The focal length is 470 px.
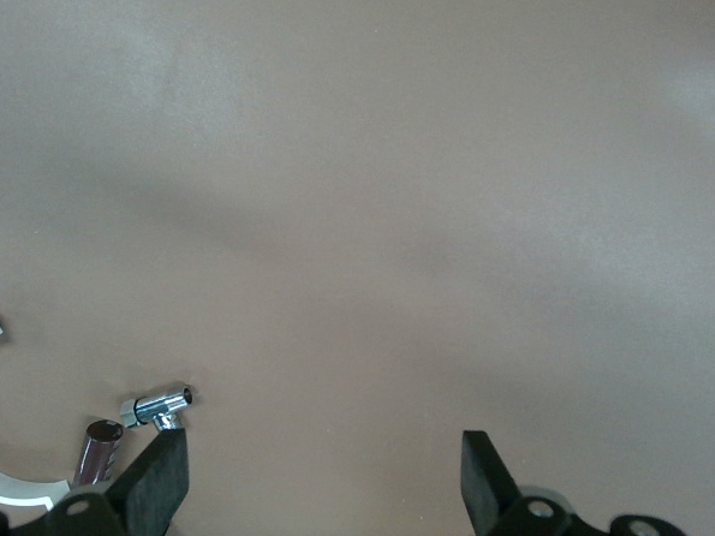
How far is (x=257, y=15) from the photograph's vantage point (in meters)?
0.346

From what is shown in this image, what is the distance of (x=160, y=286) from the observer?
0.389 m

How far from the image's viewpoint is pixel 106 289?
390mm

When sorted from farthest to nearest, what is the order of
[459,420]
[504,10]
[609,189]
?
[459,420] > [609,189] > [504,10]

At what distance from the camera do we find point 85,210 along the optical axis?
14.81 inches

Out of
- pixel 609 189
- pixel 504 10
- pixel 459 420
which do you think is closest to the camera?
pixel 504 10

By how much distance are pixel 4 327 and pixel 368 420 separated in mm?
329

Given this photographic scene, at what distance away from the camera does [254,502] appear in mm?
432

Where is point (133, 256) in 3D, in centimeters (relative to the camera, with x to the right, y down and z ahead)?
(-18.6, -0.9, 38.4)

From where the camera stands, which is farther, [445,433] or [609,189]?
[445,433]

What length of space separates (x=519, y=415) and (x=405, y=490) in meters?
0.127

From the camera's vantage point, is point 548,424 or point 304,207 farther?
point 548,424

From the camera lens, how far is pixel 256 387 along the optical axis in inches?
16.02

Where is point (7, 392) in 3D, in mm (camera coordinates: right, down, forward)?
(-315, 112, 410)

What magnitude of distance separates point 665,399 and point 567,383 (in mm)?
89

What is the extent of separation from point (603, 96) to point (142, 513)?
0.391 metres

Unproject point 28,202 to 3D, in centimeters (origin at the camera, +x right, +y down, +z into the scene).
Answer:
(-26.8, -5.3, 37.5)

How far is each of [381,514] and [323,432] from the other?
103 millimetres

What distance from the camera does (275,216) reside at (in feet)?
1.234

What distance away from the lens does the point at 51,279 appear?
1.275 ft

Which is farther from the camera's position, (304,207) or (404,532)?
(404,532)

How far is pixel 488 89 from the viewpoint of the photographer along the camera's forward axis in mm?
355

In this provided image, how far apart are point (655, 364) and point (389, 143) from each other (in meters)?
0.297
